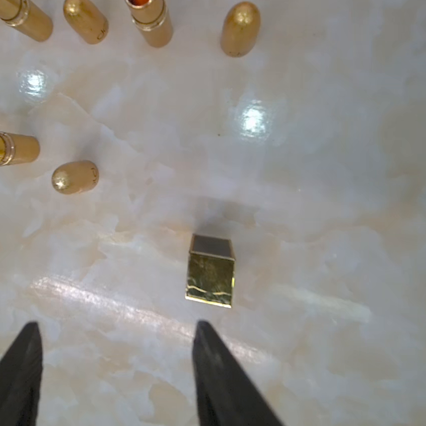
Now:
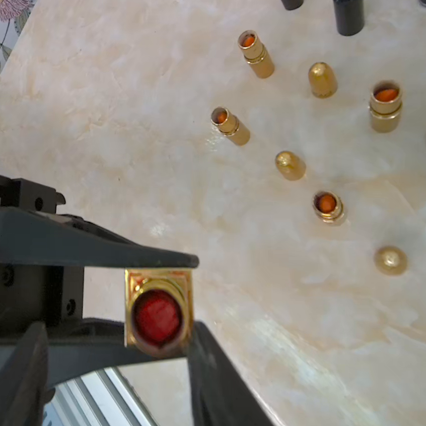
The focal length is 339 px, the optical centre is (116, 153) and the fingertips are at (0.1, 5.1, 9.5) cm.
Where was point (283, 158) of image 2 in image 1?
out of view
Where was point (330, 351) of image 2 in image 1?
[65, 293]
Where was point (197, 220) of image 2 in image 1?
out of view
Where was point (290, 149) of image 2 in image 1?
out of view
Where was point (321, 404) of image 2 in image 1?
[73, 351]
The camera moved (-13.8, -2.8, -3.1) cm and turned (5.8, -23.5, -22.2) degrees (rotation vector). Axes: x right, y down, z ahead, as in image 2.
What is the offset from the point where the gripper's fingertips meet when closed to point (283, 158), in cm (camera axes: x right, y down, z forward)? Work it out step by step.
Same point in image 1: out of view, so can't triangulate
Depth ≈ 26.9 cm
Right of the camera = (x - centre x) * depth / focal length = (283 - 116) * 26.9 / 339 = 13.3 cm
Down from the camera = (y - centre y) * depth / focal length = (158 - 153) * 26.9 / 339 = 0.4 cm
Offset = (right, down, depth) - fingertips = (13.3, 0.4, 26.9) - (0.1, 5.1, 9.5) = (13.2, -4.7, 17.4) cm
Between the fingers? no
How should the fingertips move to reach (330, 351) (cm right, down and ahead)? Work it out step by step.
Same point in image 1: (65, 293)
Lens distortion: small
Without the rotation = (65, 293) rotated by (-5.8, 23.5, 22.2) degrees = (145, 329)
Disparity in x = 145 - 330 = -185 px
Pixels from centre = 145 - 116 = 29 px
Depth = (focal length * move right - pixels from centre * move ahead) / disparity = (339 * (-13.8) - 29 * (-3.1)) / (-185) = (-4678.2 - (-89.9)) / (-185) = -4588.3 / (-185) = 24.8 cm
Right of the camera ≈ 15.8 cm
Down from the camera ≈ 13.6 cm
Offset = (right, down, depth) - fingertips = (15.8, 13.6, 24.8) - (0.1, 5.1, 9.5) = (15.7, 8.5, 15.3) cm
Between the fingers? no
